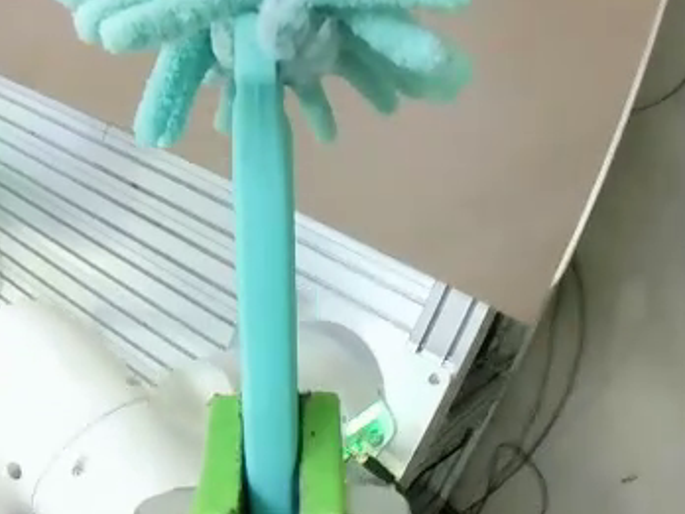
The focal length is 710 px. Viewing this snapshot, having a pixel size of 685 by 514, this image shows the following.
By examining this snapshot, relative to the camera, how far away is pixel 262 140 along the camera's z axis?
113 mm

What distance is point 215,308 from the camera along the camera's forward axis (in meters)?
0.798

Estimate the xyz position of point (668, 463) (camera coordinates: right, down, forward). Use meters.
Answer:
(0.653, 0.398, 1.268)

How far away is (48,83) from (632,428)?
1.193 metres

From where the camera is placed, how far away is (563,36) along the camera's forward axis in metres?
0.510

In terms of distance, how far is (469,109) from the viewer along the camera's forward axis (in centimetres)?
54.1

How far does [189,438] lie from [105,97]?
0.415 metres

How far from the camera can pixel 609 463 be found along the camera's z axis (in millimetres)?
1316

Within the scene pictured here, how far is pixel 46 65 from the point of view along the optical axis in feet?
2.381

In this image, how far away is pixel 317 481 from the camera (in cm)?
11.5

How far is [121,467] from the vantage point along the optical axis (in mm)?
377

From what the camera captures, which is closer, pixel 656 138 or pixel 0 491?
pixel 0 491

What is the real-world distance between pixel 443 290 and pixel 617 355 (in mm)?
782

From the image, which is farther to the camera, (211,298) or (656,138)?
(656,138)

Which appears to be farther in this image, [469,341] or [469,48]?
[469,341]

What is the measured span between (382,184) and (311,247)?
0.191m

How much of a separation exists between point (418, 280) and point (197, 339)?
0.274 metres

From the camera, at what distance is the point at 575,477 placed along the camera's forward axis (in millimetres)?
1342

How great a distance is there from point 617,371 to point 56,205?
1.056 m

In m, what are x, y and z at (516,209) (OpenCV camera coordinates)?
(0.132, -0.036, 0.528)

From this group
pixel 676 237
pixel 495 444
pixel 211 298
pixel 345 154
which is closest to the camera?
pixel 345 154

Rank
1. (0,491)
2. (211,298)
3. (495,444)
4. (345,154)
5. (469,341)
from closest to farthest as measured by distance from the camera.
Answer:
(0,491) → (345,154) → (469,341) → (211,298) → (495,444)

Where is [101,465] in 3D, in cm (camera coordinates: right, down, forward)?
(-13.5, 11.9, 37.6)
